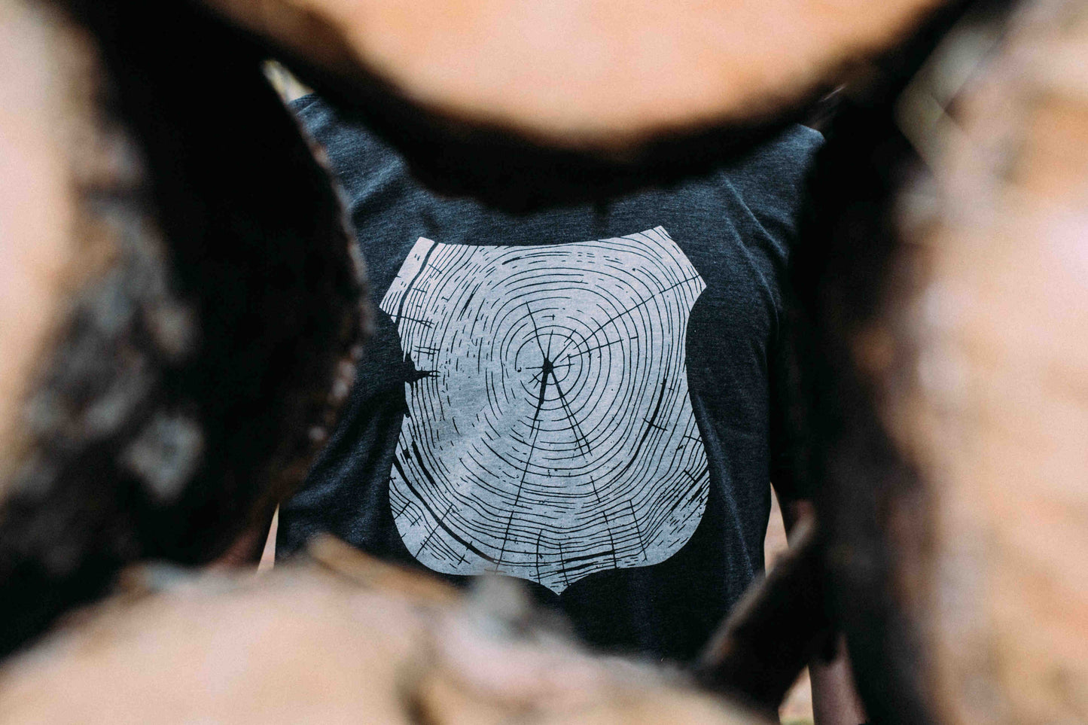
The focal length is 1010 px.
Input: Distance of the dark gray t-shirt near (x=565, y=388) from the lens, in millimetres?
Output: 866mm or so.
